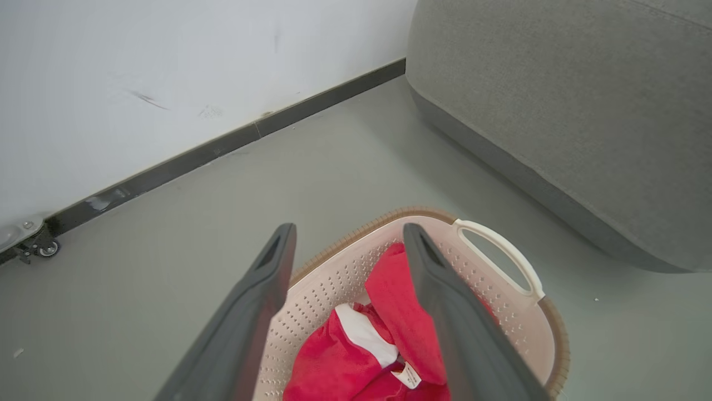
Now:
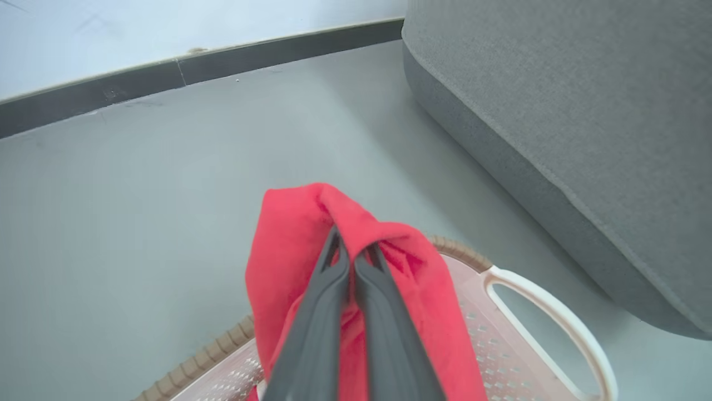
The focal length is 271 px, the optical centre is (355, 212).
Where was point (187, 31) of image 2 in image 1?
[260, 103]
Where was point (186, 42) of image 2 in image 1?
[258, 110]
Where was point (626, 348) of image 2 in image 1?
[629, 294]
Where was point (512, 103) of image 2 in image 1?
[484, 113]
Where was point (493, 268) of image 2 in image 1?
[457, 220]
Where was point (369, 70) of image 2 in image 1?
[389, 101]
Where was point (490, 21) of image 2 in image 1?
[457, 62]
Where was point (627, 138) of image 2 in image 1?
[559, 124]
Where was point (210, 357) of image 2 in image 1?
[305, 270]
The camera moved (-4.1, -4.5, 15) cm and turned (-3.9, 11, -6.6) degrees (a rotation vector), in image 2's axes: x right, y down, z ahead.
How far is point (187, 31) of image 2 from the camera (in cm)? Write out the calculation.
Match in image 1: (260, 103)
Lens distortion: too large to triangulate
Depth by eye ≈ 40.5 cm
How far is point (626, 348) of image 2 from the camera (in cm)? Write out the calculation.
Match in image 1: (629, 294)
Lens distortion: too large to triangulate
Depth by eye ≈ 36.5 cm
